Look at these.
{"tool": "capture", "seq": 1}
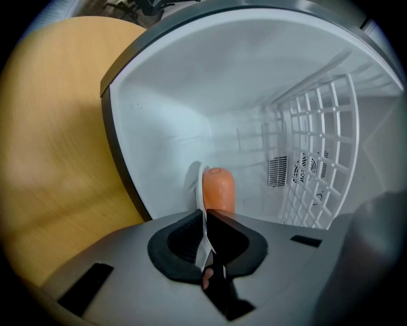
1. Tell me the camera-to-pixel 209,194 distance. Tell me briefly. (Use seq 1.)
Roughly 115 mm.
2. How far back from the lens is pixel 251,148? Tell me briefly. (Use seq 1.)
Close to 228 mm.
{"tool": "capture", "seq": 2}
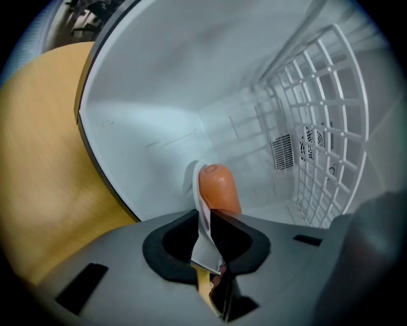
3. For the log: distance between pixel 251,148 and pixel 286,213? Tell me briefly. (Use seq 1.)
Just about 251 mm.
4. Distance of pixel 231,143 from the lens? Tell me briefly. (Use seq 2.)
Roughly 226 mm.
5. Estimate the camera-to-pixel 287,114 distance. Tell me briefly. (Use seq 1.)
The depth is 173 mm.
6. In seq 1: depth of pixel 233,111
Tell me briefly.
Around 208 mm.
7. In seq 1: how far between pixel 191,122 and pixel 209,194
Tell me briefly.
Roughly 112 mm in a straight line.
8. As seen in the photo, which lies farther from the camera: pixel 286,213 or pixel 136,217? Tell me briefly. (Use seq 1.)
Pixel 286,213 is further away.
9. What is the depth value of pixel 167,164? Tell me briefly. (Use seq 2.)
I'd say 103 mm.
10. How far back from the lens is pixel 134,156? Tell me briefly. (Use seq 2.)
The camera is 72 mm from pixel 134,156.
